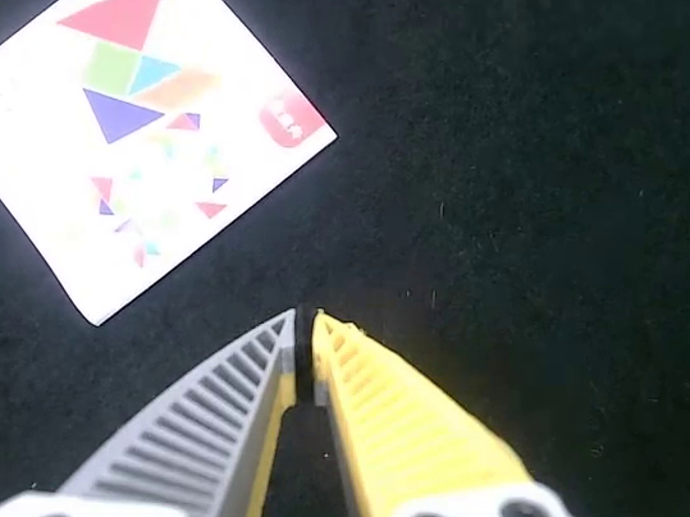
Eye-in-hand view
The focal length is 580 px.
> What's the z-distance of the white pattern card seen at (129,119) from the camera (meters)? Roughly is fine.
0.19 meters
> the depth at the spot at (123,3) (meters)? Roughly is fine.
0.20 meters
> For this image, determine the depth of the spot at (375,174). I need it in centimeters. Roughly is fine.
19 centimeters
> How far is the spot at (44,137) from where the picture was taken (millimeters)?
192 millimeters
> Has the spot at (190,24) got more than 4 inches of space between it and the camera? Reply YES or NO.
YES
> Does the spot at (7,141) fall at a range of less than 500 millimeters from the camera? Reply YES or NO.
YES
